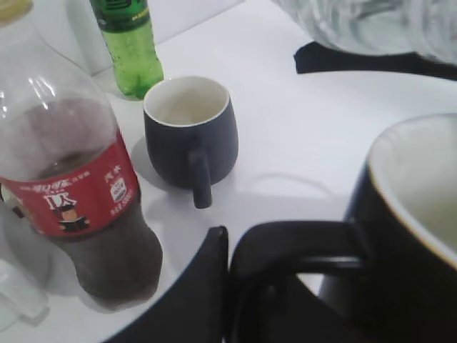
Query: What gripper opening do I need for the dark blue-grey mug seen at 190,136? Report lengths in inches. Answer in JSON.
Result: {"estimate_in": 3.3}
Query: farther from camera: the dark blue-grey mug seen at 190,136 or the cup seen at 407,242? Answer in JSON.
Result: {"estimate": "dark blue-grey mug"}
